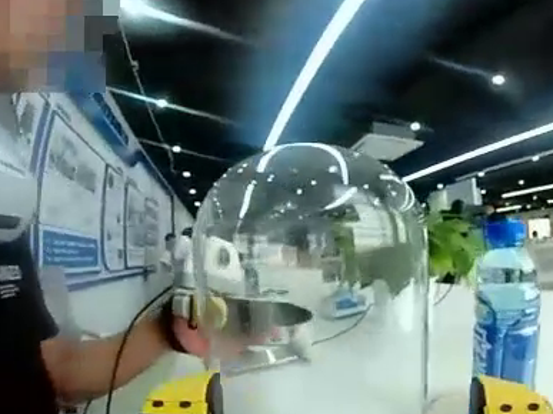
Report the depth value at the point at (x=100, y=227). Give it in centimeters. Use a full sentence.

The point at (x=100, y=227) appears at a camera distance of 277cm.

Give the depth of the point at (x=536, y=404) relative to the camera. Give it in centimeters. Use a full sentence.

The point at (x=536, y=404) appears at a camera distance of 5cm.

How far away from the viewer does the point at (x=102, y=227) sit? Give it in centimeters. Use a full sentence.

The point at (x=102, y=227) appears at a camera distance of 282cm.

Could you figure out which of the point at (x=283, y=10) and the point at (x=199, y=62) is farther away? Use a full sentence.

Depth comparison of the point at (x=283, y=10) and the point at (x=199, y=62): the farther is the point at (x=199, y=62).

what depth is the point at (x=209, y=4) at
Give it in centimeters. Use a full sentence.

In camera coordinates, the point at (x=209, y=4) has a depth of 217cm.

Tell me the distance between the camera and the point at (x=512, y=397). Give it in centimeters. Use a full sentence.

The depth of the point at (x=512, y=397) is 6cm.

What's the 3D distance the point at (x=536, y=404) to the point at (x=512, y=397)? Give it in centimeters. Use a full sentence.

A string stretched from the point at (x=536, y=404) to the point at (x=512, y=397) would measure 1cm.

